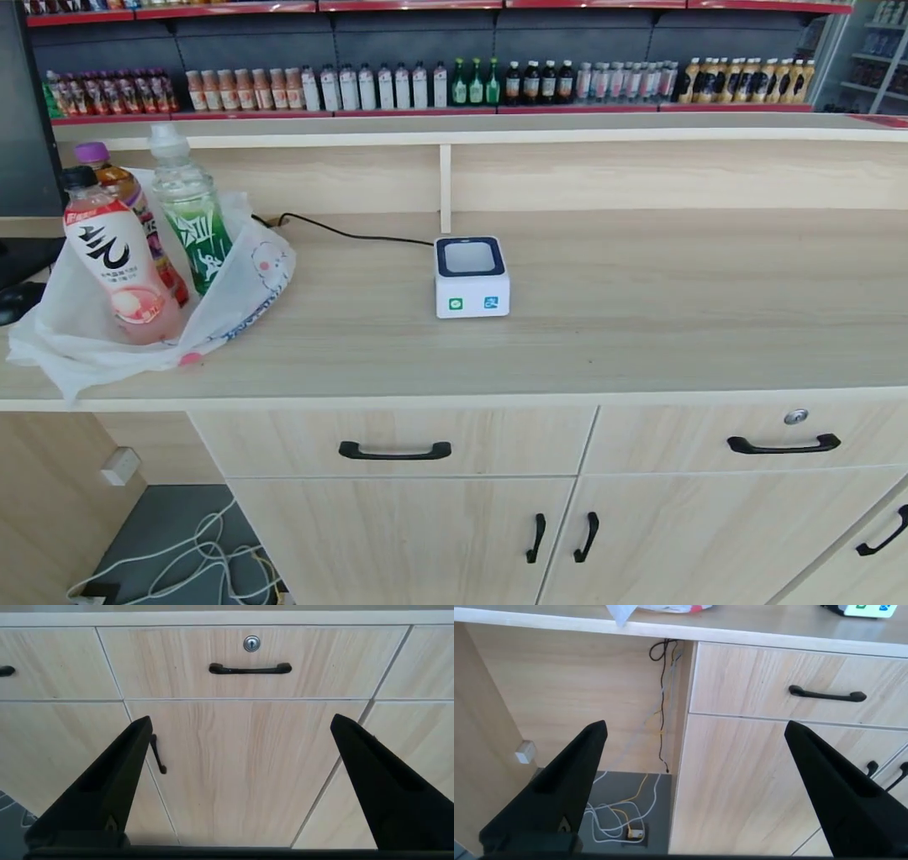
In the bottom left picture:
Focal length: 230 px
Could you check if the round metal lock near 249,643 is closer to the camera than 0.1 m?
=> no
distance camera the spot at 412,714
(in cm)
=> 49.3 cm
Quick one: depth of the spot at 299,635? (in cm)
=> 34.6 cm
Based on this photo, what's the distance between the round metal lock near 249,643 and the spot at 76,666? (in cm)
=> 28.0 cm
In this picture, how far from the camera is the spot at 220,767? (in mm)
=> 614 mm
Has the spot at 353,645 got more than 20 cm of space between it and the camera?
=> yes
